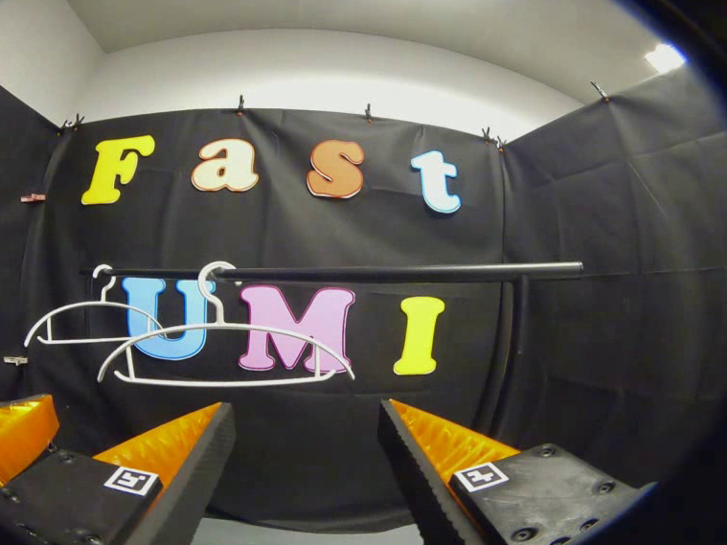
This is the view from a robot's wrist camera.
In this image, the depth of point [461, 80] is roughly 144.8 centimetres.
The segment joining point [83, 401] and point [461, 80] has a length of 259.2 centimetres.
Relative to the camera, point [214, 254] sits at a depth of 85.7 centimetres.
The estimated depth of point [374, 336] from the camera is 94.4 centimetres.
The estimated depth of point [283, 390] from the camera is 86.0 centimetres.
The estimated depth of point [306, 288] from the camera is 91.2 centimetres.
